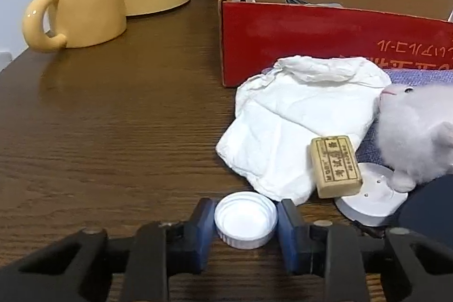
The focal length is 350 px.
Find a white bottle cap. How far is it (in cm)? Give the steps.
Pixel: (246, 215)
Edges: (245, 191), (245, 249)
Span in pixels = 249 − 191 = 58 px
True span ≈ 2.7 cm
Distance from the camera = focal length × true span / span in pixels = 350 × 2.7 / 58 = 16.3 cm
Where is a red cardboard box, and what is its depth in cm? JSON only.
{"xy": [394, 18], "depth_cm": 23.5}
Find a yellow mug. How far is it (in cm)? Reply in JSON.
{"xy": [83, 1], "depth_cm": 33.1}
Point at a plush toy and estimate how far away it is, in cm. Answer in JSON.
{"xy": [433, 132], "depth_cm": 15.3}
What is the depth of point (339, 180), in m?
0.166
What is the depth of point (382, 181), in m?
0.178
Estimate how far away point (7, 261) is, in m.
0.142
